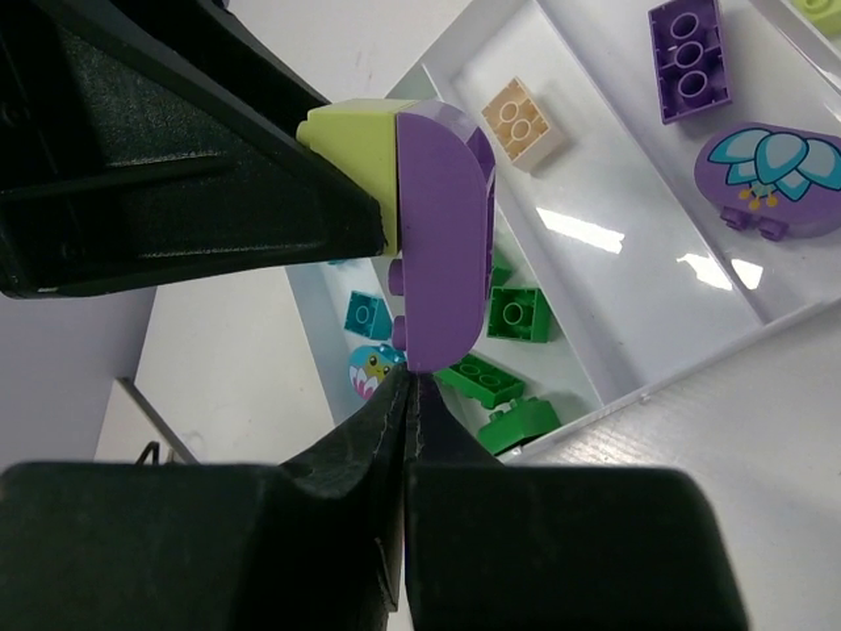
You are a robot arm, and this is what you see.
<question>If the image were rotated by four quarter turns, would the purple brick seen at 687,40 sit on the right or left?</question>
<answer>right</answer>
<question>If the column index for the green brick seen at 530,420 were accidentally copied from the purple brick seen at 687,40, would it be too small or too large, with columns numbered left to right?</question>
<answer>too large</answer>
<question>Going from the bottom of the image toward the top, which do you get to later: the green brick seen at 530,420 or the purple brick seen at 687,40?</question>
<answer>the purple brick</answer>
